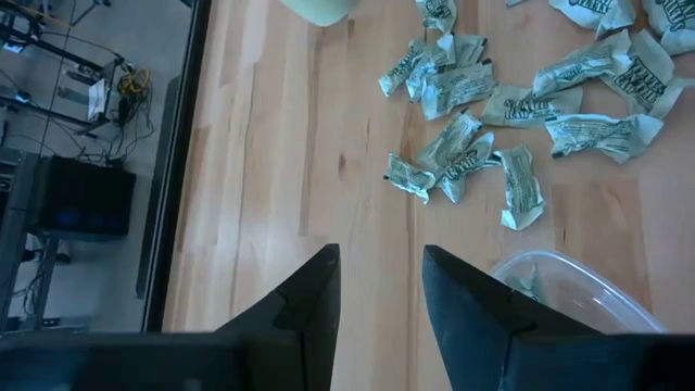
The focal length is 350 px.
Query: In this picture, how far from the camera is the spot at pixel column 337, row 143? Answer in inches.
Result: Looks like 13.2 inches.
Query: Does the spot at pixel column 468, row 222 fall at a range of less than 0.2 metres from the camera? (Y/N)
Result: N
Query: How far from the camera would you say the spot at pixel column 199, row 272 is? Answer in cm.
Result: The spot at pixel column 199, row 272 sits about 42.5 centimetres away.
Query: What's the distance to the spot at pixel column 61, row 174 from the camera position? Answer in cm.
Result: Around 211.6 centimetres.
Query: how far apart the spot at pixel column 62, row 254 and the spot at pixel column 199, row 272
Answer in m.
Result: Estimated: 3.174 metres.
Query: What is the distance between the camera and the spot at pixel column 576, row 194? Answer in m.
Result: It's about 0.215 metres away.
